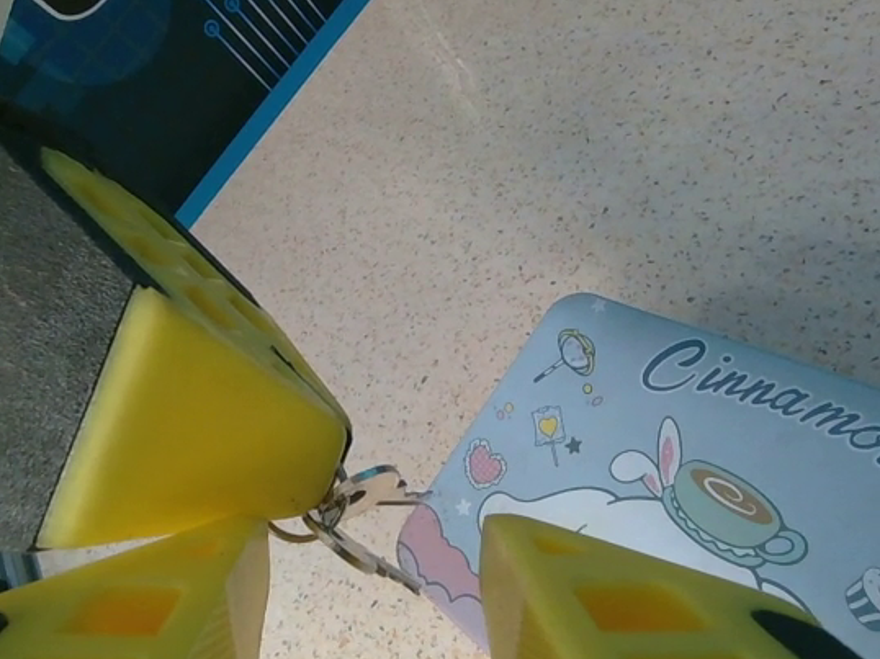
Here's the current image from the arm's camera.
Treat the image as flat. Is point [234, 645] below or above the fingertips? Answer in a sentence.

In the image, point [234, 645] is below the fingertips.

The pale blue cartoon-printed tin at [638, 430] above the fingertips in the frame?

Yes.

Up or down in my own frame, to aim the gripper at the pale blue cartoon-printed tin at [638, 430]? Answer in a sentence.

The gripper should go down.

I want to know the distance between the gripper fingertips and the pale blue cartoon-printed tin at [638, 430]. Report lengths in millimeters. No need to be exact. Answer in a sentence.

I estimate 148 mm.

